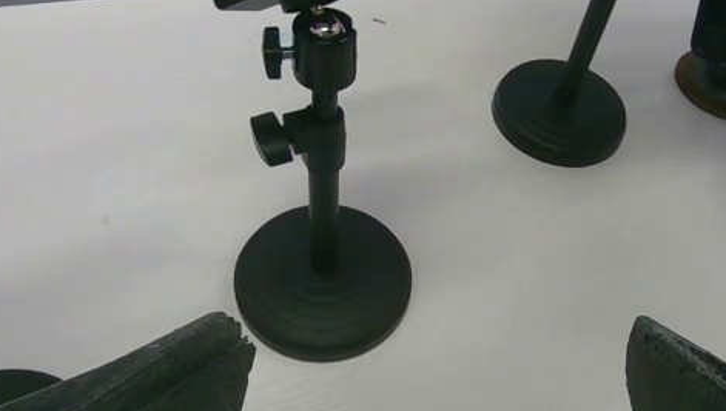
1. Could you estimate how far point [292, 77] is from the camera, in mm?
approx. 562 mm
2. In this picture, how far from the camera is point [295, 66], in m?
approx. 0.298 m
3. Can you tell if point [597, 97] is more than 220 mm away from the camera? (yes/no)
yes
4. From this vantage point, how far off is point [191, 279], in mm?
approx. 442 mm
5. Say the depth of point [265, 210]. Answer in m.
approx. 0.478 m
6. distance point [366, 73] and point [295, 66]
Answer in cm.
approx. 28.0 cm
